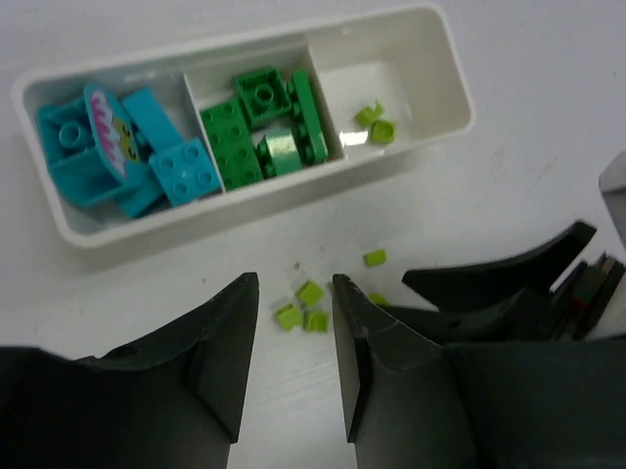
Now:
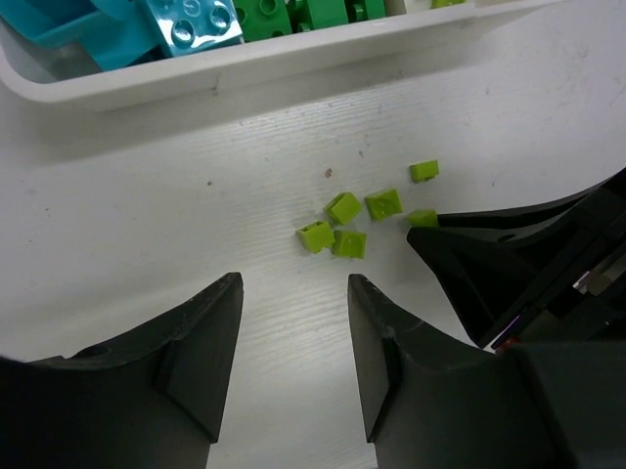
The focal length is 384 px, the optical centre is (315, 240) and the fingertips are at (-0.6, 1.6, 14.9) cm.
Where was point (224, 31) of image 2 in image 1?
[208, 186]
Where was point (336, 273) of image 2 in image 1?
[306, 346]
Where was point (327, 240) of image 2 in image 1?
[298, 319]
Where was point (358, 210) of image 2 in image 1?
[322, 293]
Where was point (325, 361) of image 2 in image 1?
[303, 419]
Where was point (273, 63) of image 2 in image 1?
[248, 202]
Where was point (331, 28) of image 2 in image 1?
[288, 174]
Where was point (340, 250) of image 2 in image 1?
[308, 327]
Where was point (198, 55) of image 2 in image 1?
[192, 204]
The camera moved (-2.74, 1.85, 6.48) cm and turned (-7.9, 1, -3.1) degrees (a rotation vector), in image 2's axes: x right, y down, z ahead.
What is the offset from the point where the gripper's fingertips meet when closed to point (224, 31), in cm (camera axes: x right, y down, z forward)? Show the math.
Same point in image 1: (208, 186)
Lens distortion: small
Without the rotation = (208, 186) rotated by (7.9, -1, 3.1) degrees = (202, 124)
Disparity in y = 124 − 31 = 93 px
Pixels from centre = 124 − 240 = -116 px
Depth = (focal length × move down − pixels from centre × move ahead) / disparity = (384 × 1.85 − (-116) × 6.48) / 93 = (710.4 − (-751.68)) / 93 = 1462.08 / 93 = 15.7 cm
Right of the camera = (x − centre x) × depth / focal length = (224 − 315) × 15.7 / 384 = -3.7 cm
Down from the camera = (y − centre y) × depth / focal length = (31 − 240) × 15.7 / 384 = -8.5 cm
From the fingertips = (right, down, depth) − fingertips = (-3.7, -8.5, 15.7) − (-0.6, 1.6, 14.9) = (-3.1, -10.1, 0.8) cm
If I closed now, would that point be between the fingertips? no
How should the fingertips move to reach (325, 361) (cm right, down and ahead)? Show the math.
Same point in image 1: (303, 419)
Lens distortion: small
Without the rotation = (303, 419) rotated by (7.9, -1, 3.1) degrees = (289, 357)
Disparity in x = 289 − 325 = -36 px
Pixels from centre = 289 − 315 = -26 px
Depth = (focal length × move right − pixels from centre × move ahead) / disparity = (384 × (-2.74) − (-26) × 6.48) / (-36) = (-1052.16 − (-168.48)) / (-36) = -883.68 / (-36) = 24.5 cm
Right of the camera = (x − centre x) × depth / focal length = (325 − 315) × 24.5 / 384 = 0.6 cm
Down from the camera = (y − centre y) × depth / focal length = (361 − 240) × 24.5 / 384 = 7.7 cm
From the fingertips = (right, down, depth) − fingertips = (0.6, 7.7, 24.5) − (-0.6, 1.6, 14.9) = (1.2, 6.1, 9.6) cm
If I closed now, would that point be between the fingertips? no
